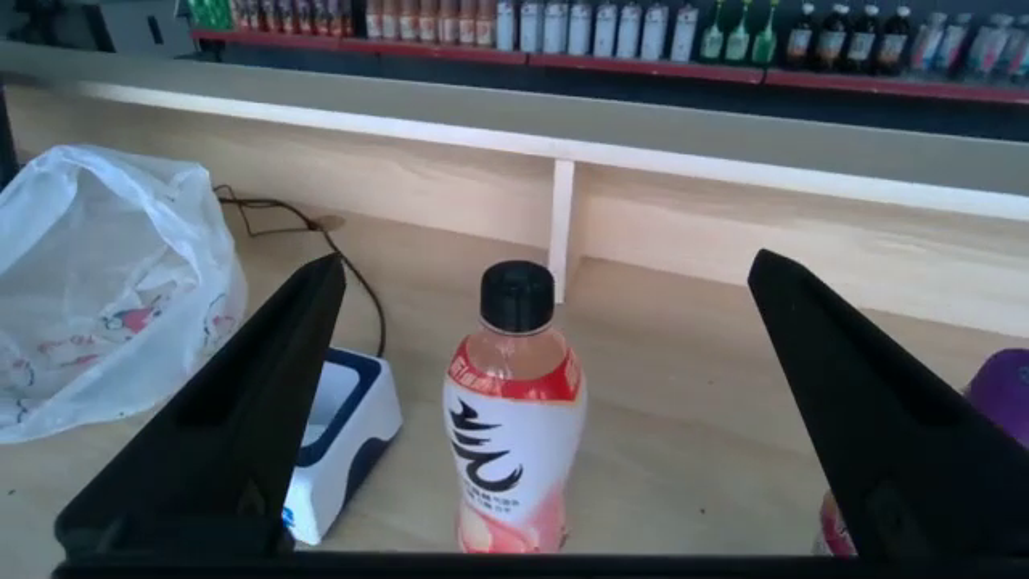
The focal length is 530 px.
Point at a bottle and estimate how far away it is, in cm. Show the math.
Pixel: (516, 383)
Edges: (442, 407), (584, 407)
Span in the image = 584 - 442 = 142 px
Physical span ≈ 6.0 cm
Distance from the camera = focal length × physical span / span in the image = 530 × 6.0 / 142 = 22.4 cm
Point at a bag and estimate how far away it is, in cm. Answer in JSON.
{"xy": [122, 287], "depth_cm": 57.2}
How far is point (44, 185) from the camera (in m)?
0.53
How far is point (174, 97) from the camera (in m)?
0.58
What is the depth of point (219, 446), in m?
0.07
